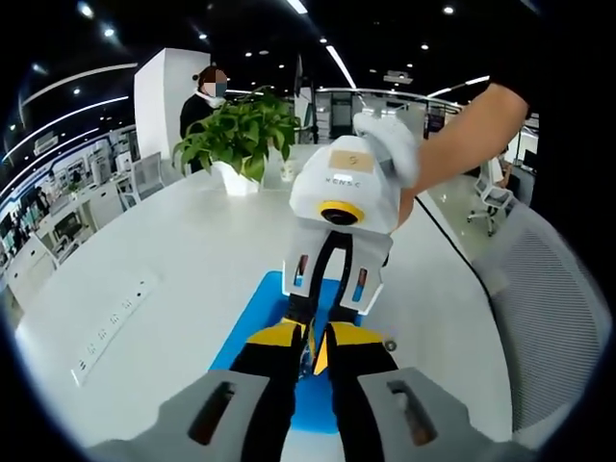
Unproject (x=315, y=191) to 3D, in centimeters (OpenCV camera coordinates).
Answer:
(0.2, -2.3, 11.2)

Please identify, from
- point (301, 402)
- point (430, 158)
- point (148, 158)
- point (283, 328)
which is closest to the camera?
point (283, 328)

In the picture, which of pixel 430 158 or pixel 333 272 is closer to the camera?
pixel 430 158

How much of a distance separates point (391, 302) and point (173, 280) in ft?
1.191

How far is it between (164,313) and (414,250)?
0.453 meters

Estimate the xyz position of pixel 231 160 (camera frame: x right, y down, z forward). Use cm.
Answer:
(-20.7, -18.5, 47.5)

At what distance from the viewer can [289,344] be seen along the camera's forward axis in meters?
0.084

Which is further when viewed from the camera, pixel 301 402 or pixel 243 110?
pixel 243 110

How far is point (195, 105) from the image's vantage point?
3.553ft

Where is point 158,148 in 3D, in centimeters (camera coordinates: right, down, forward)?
(-232.6, -126.2, 224.8)

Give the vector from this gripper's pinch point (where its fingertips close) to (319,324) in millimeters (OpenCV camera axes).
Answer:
(6, 58, 120)

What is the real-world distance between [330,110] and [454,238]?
6.073 metres

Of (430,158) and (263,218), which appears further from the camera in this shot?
(263,218)

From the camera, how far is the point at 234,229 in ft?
1.465

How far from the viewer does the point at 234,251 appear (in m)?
0.374

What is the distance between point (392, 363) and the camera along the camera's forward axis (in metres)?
0.061

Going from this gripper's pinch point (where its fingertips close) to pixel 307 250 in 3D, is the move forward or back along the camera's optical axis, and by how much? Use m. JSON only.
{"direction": "forward", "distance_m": 0.053}

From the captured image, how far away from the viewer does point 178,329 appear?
0.215 metres

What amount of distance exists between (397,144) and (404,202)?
0.291 ft

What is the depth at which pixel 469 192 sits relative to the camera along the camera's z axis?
2824mm

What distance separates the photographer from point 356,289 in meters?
0.153

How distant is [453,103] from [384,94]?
215.7cm

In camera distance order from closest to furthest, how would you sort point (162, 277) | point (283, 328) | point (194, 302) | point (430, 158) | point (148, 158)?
point (283, 328) < point (430, 158) < point (194, 302) < point (162, 277) < point (148, 158)

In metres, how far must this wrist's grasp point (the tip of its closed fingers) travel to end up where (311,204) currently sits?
0.076

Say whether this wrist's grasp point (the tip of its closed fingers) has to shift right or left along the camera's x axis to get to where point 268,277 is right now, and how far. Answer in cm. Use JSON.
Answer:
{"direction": "left", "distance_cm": 5.7}

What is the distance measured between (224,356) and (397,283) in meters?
0.259

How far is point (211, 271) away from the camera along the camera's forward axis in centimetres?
32.3
